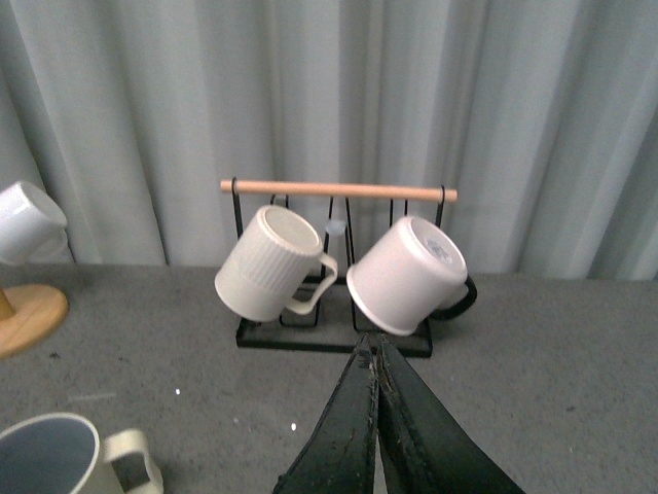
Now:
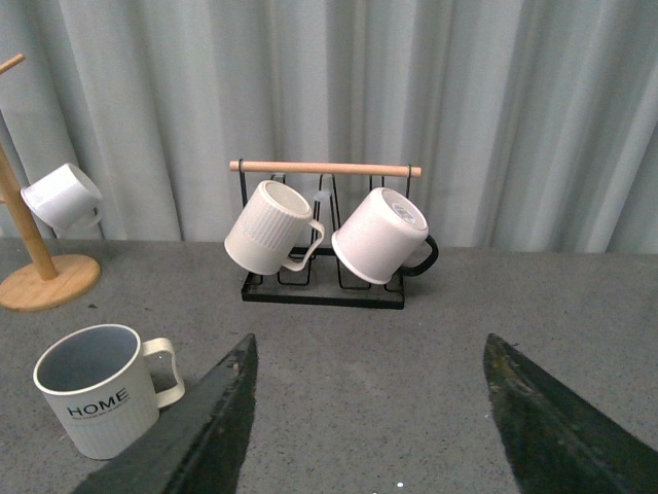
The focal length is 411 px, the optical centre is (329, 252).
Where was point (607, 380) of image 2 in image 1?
out of view
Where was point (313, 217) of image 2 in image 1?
[323, 251]
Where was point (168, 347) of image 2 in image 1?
[138, 444]
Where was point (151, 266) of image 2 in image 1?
[129, 298]
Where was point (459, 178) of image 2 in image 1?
[489, 195]
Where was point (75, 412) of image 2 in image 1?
out of view
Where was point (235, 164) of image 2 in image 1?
[228, 184]
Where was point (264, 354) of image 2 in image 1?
[265, 425]
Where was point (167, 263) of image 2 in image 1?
[147, 296]
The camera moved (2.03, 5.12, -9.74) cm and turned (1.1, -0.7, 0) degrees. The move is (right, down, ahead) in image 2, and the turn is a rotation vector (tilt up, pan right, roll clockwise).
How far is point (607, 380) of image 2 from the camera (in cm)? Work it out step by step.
Same point in image 1: out of view, so can't triangulate
Depth by eye: about 44.8 cm
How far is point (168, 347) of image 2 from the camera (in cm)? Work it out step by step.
Same point in image 1: (138, 444)
Lens distortion: small
With the camera's turn undone = (138, 444) rotated by (-1.1, 0.7, 0) degrees = (142, 453)
Shift in y = 453 - 347 = 106 px
Pixels from centre = 453 - 252 = 201 px
Depth = (focal length * move down - pixels from centre * move ahead) / shift = (411 * 5.12 - 201 * (-9.74)) / 106 = (2104.32 - (-1957.74)) / 106 = 4062.06 / 106 = 38.3 cm
